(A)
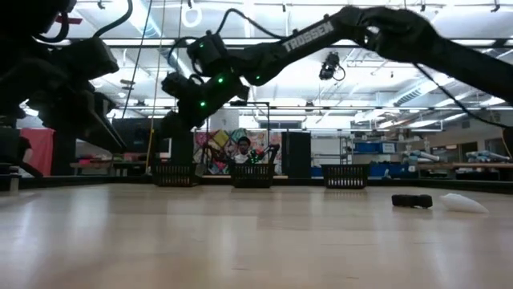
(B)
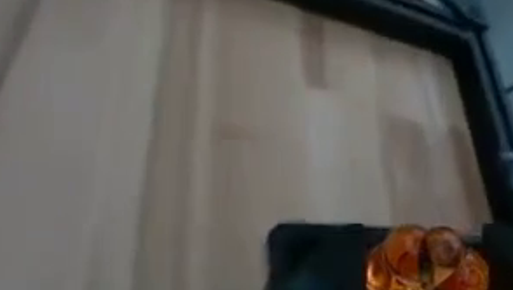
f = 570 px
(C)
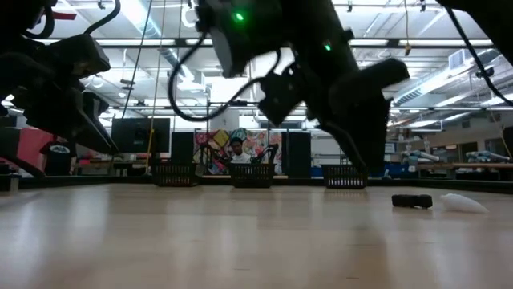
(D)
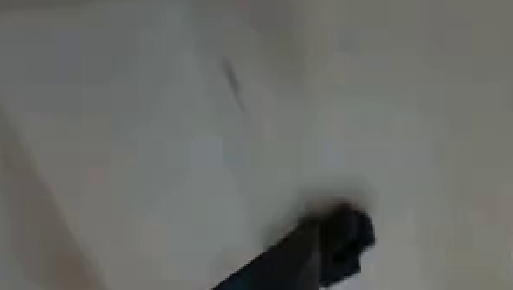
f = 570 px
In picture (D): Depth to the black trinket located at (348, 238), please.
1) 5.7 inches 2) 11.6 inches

1)

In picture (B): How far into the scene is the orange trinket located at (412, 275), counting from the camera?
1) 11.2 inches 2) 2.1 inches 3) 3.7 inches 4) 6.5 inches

3)

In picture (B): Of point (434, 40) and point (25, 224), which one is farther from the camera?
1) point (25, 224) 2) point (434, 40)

2)

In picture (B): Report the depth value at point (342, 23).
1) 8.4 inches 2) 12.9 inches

2)

